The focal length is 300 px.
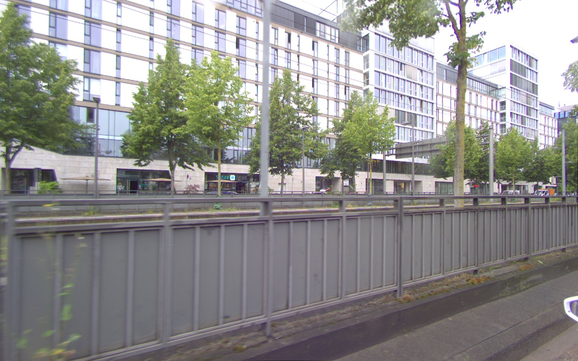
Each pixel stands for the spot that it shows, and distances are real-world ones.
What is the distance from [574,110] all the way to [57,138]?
2651 centimetres

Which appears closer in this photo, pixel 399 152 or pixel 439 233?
pixel 439 233

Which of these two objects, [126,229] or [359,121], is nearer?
[126,229]

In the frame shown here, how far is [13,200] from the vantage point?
4.55 feet

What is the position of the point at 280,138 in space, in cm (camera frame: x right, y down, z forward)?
(-104, -425, 2943)

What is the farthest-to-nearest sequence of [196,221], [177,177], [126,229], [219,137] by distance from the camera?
1. [177,177]
2. [219,137]
3. [196,221]
4. [126,229]

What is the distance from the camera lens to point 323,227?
9.86 m

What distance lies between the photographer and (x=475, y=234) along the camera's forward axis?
3.69 m

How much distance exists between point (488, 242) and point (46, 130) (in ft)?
81.7

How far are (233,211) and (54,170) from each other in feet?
94.3

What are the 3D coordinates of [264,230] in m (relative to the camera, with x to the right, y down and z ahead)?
(-0.84, 1.42, 9.17)

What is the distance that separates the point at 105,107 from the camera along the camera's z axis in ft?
108

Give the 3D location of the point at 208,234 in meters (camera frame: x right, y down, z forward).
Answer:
(-2.33, 1.39, 8.32)

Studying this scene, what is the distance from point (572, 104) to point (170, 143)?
24118 mm

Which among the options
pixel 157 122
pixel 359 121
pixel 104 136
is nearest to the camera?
pixel 359 121

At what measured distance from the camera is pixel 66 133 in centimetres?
2073

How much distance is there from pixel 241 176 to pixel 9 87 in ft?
85.9

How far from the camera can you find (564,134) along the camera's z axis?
133ft

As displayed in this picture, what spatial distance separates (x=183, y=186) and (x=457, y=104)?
3637 cm

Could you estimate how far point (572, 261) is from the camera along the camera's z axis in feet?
16.4

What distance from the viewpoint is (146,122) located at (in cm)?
2141

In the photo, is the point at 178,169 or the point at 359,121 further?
the point at 178,169

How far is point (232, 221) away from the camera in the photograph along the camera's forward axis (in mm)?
11435
